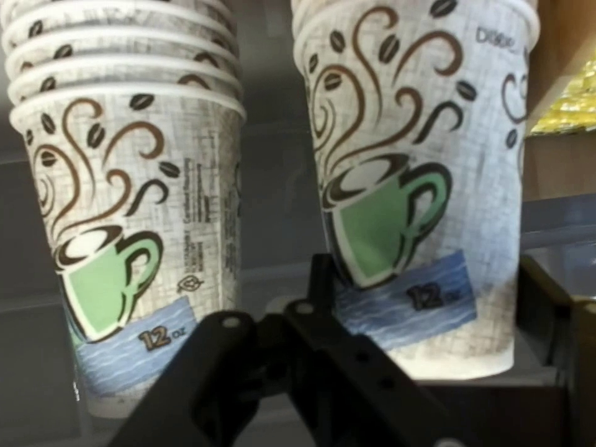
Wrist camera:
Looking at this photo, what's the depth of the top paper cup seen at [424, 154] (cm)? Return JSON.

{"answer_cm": 13.5}

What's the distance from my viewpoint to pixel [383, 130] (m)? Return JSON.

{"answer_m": 0.137}

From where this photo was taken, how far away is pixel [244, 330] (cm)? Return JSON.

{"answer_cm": 11.2}

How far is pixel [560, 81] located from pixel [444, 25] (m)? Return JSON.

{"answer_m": 0.064}

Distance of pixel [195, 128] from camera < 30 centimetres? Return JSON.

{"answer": true}

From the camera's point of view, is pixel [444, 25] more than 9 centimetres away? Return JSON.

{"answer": true}

